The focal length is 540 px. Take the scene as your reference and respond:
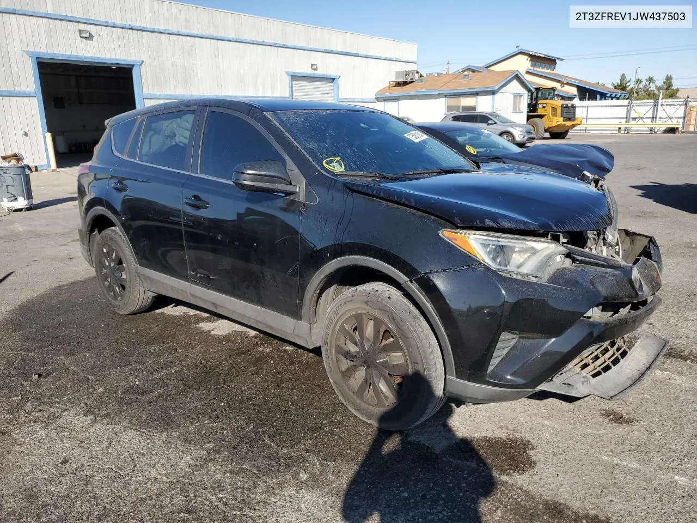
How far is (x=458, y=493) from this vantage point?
97.4 inches

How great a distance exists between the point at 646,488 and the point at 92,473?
8.65 ft

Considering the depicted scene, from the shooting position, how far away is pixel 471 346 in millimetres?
2527

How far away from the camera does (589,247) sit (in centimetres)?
297

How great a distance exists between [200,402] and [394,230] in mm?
1666

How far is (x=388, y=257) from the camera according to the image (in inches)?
107

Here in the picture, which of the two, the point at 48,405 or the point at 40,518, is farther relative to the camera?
the point at 48,405

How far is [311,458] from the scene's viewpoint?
2.76 m

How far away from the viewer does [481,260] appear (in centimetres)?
248

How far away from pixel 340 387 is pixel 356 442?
34 centimetres

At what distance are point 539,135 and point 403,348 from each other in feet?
104

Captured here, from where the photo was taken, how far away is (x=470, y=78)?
1334 inches

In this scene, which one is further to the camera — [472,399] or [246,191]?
[246,191]

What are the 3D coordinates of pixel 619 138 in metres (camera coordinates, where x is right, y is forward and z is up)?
(15.81, 31.56, 7.16)

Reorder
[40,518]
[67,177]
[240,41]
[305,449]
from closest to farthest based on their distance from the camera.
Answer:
[40,518]
[305,449]
[67,177]
[240,41]

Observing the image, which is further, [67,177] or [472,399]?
[67,177]

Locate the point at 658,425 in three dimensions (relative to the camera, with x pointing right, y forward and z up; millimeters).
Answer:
(1698, 2963, -899)

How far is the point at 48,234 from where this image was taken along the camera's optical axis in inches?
347

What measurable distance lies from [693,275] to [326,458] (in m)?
4.71

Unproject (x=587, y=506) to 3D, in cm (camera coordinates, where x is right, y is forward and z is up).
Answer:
(105, 236, -107)

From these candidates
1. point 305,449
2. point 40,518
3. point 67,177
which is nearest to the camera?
point 40,518

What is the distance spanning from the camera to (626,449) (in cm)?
277

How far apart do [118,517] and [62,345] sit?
92.0 inches
